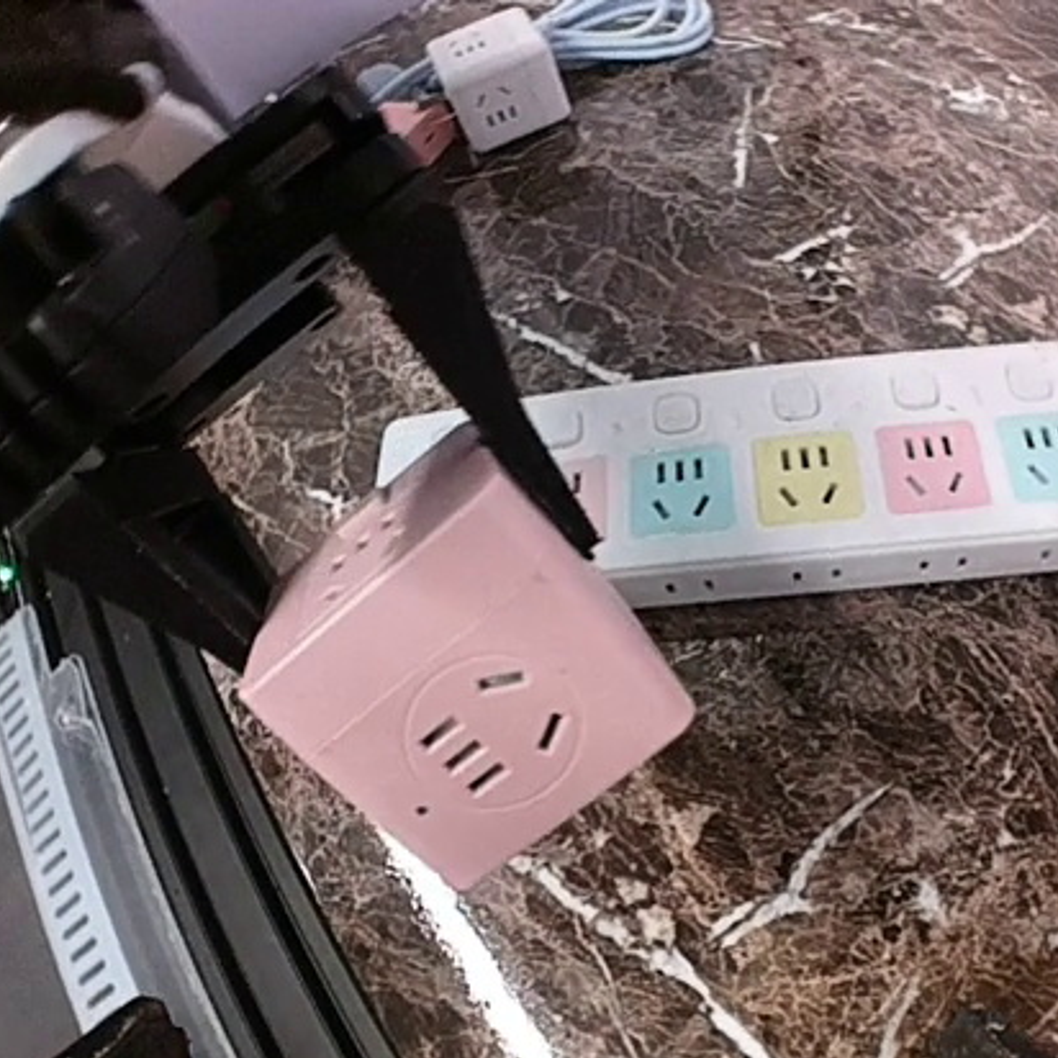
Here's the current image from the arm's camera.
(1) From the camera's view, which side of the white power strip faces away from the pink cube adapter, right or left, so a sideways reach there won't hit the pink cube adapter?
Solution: Right
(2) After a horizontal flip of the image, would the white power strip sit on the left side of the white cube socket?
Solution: Yes
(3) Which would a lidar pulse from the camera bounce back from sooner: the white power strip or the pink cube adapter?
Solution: The pink cube adapter
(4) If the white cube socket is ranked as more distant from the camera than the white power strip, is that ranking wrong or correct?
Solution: Correct
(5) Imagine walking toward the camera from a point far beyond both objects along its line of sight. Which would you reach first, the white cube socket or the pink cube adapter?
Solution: The white cube socket
